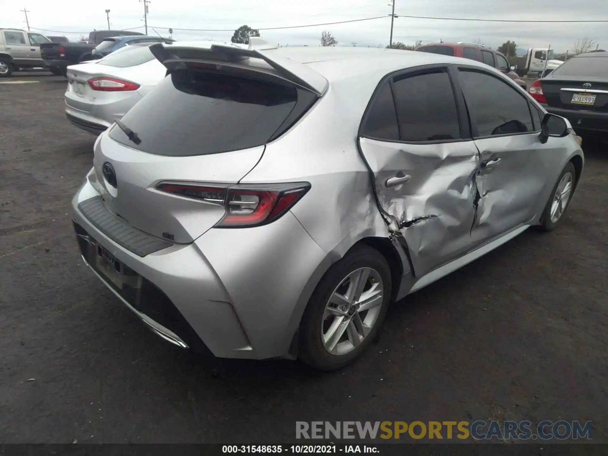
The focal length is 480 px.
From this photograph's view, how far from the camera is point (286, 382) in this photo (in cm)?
261

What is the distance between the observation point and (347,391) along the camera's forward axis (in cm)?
254

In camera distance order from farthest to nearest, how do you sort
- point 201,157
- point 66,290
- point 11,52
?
point 11,52 → point 66,290 → point 201,157

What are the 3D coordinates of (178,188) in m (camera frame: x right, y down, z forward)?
(-0.56, -0.18, 2.14)

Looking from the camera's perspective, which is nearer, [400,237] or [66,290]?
[400,237]

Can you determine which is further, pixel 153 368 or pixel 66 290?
pixel 66 290

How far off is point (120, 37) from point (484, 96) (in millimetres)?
13969

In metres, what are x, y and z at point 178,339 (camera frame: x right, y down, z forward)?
(-0.59, 0.53, 2.25)

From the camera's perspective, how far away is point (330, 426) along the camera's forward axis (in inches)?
92.0

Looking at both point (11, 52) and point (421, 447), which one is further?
point (11, 52)

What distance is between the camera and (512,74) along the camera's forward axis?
13719 millimetres

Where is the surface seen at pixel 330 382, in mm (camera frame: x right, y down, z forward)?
(146, 845, 2607)

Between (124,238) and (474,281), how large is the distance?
2.64 m

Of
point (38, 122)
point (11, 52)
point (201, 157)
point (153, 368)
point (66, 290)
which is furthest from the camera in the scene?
point (11, 52)

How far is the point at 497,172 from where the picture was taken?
3.44 meters

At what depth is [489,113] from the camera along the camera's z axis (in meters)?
3.44

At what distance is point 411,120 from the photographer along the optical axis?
111 inches

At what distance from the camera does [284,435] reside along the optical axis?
227cm

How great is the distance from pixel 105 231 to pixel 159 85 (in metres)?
1.01

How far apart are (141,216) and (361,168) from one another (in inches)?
43.8

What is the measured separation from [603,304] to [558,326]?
0.55 meters

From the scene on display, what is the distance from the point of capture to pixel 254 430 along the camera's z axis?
2.29 metres

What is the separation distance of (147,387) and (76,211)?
3.62 feet
